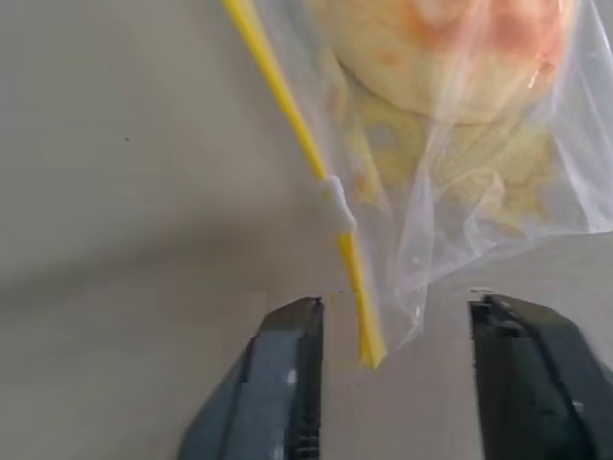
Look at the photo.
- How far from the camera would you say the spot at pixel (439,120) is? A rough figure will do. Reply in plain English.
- Looking through the camera, the spot at pixel (439,120) is about 12 cm away.
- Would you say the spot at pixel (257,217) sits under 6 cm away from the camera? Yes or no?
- no
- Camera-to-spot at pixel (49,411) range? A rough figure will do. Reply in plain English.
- Looking through the camera, the spot at pixel (49,411) is about 10 cm away.
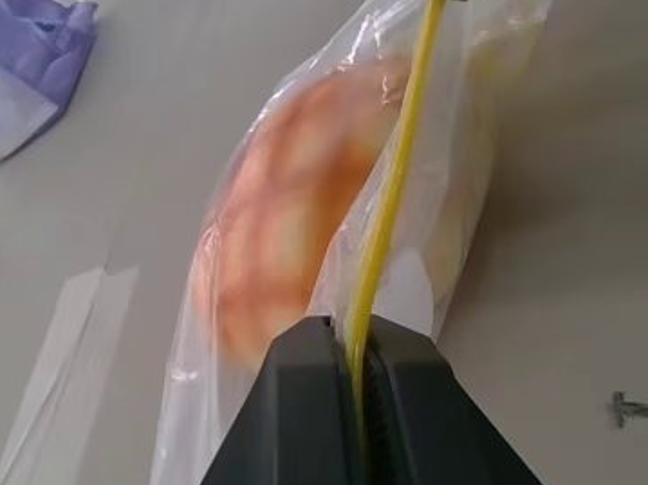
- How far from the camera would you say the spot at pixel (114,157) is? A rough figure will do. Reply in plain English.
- Looking through the camera, the spot at pixel (114,157) is about 38 cm away.
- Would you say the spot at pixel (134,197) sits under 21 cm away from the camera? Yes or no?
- no
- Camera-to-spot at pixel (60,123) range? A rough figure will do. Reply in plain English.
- Looking through the camera, the spot at pixel (60,123) is about 47 cm away.
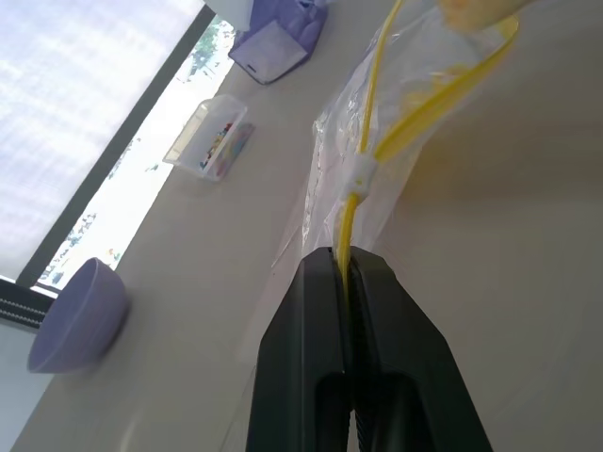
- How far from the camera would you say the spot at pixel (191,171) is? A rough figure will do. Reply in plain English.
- Looking through the camera, the spot at pixel (191,171) is about 47 cm away.
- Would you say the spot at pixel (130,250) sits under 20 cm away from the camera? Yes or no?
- no
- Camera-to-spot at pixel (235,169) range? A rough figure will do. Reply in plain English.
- Looking through the camera, the spot at pixel (235,169) is about 44 cm away.
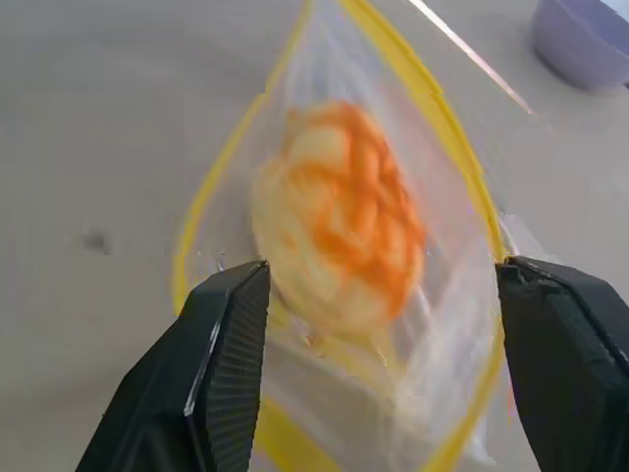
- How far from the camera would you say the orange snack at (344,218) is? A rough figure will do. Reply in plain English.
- Looking through the camera, the orange snack at (344,218) is about 17 cm away.
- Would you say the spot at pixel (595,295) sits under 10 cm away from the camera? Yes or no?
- yes
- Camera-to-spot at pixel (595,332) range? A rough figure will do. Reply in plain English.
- Looking through the camera, the spot at pixel (595,332) is about 7 cm away.
